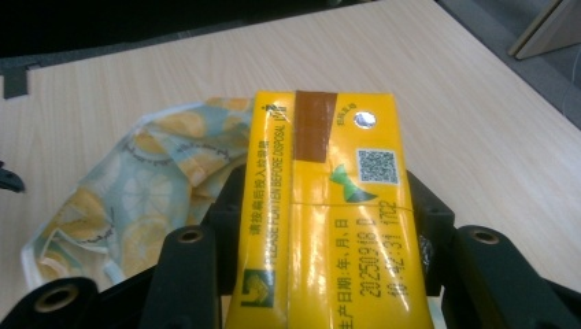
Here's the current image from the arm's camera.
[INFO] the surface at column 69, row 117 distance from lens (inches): 12
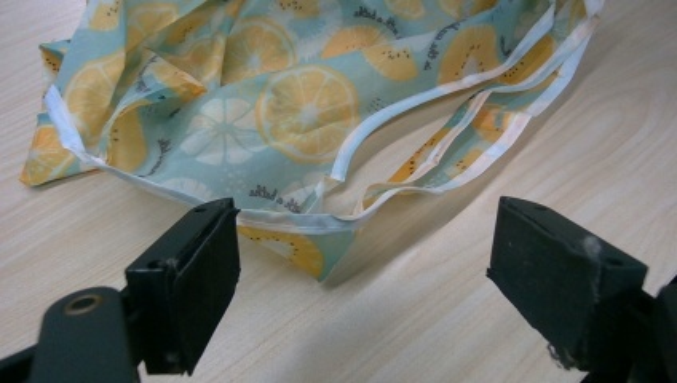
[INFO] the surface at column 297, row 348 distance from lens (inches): 5
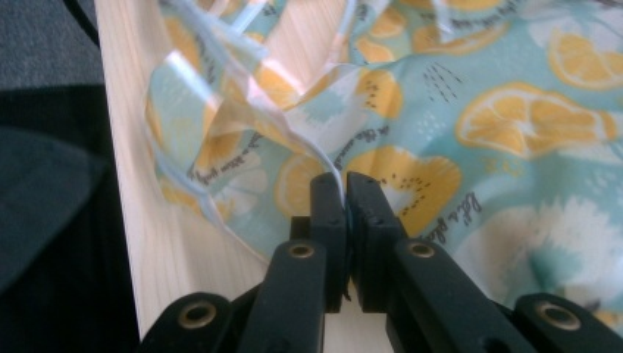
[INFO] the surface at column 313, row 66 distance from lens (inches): 7
